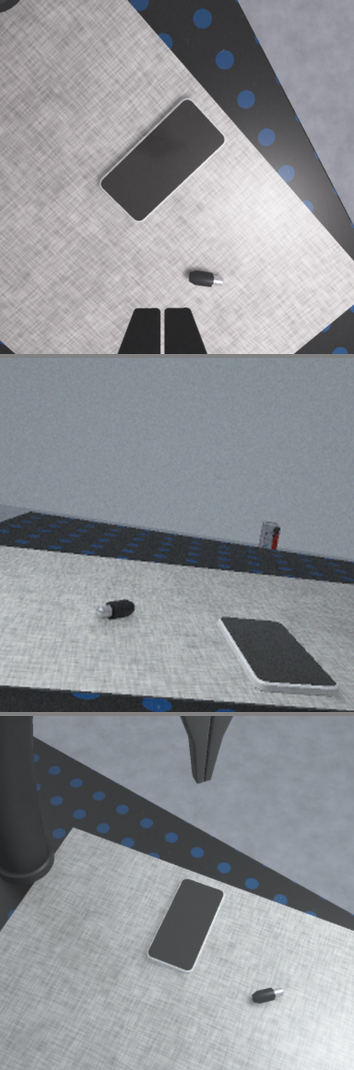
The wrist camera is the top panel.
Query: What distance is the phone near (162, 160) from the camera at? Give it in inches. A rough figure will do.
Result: 15
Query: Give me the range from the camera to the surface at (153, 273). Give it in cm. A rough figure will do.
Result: 40
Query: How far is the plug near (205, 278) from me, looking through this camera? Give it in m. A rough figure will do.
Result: 0.39
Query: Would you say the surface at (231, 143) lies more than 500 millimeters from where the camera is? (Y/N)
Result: N
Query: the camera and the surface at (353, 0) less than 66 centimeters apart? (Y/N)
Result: N
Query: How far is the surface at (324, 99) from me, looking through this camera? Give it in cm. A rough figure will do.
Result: 108
